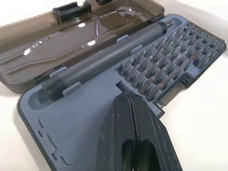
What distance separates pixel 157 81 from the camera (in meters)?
0.119

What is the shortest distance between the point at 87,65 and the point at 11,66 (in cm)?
8.0

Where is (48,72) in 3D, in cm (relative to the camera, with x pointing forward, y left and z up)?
(11.8, 5.5, 1.2)

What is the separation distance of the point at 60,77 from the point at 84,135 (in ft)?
0.151

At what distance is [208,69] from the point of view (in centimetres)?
14.9

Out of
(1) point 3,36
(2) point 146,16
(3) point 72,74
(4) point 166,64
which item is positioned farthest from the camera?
(2) point 146,16

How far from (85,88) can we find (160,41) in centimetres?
9.5

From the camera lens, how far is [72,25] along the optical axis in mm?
173

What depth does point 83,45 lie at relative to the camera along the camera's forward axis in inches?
6.10

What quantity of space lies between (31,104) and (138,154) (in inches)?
3.84

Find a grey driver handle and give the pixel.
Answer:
(106, 60)

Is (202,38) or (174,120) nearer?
(174,120)

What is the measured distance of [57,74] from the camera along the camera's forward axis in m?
0.109

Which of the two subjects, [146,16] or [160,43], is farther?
[146,16]

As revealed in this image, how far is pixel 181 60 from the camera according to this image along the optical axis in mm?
135

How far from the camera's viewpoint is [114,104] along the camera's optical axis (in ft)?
0.309

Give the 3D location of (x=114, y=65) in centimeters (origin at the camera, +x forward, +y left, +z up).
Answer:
(12.7, -0.1, 1.9)

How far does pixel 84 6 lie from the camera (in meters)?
0.181
